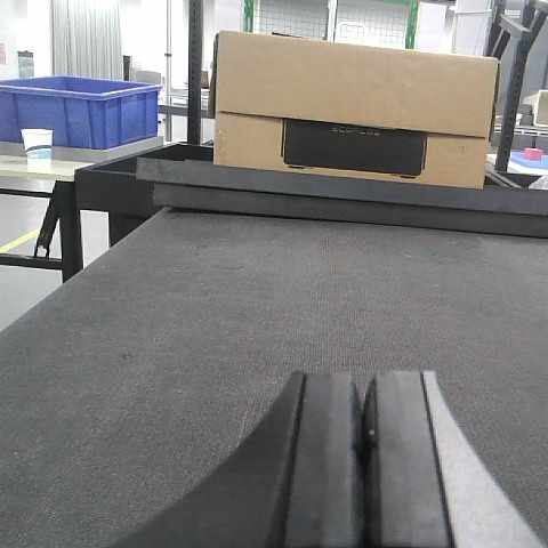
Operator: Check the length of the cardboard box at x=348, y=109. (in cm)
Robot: around 45.9 cm
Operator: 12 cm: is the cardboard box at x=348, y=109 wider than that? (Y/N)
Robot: Y
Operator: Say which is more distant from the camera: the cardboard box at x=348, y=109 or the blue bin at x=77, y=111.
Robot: the blue bin
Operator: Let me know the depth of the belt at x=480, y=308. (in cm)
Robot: around 62.3 cm
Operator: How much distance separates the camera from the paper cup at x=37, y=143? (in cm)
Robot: around 133.5 cm
